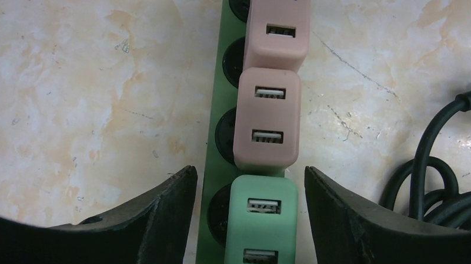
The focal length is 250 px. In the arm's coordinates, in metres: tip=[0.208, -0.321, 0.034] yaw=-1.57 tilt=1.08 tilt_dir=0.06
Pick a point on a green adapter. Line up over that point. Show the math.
Green adapter: pixel (260, 249)
Where the gripper would land: (249, 173)
Gap right in the picture ≈ 0.009 m
Gap up in the picture ≈ -0.031 m
Picture right, in the arm's axes = (cos(yaw), sin(yaw)) = (cos(-1.57), sin(-1.57)) = (0.001, -1.000)
Picture up, in the arm's axes = (-sin(yaw), cos(yaw)) = (1.000, 0.001)
Move = gap right × picture right + gap up × picture up = 0.009 × (0.001, -1.000) + (-0.031) × (1.000, 0.001) = (-0.031, -0.009) m
New position = tip + move = (0.208, -0.321) + (-0.031, -0.009) = (0.177, -0.330) m
Distance to move = √((-0.031)² + (-0.009)²) = 0.032 m
Lined up before the move (within 0.02 m)? 0.032 ≥ 0.02, so no
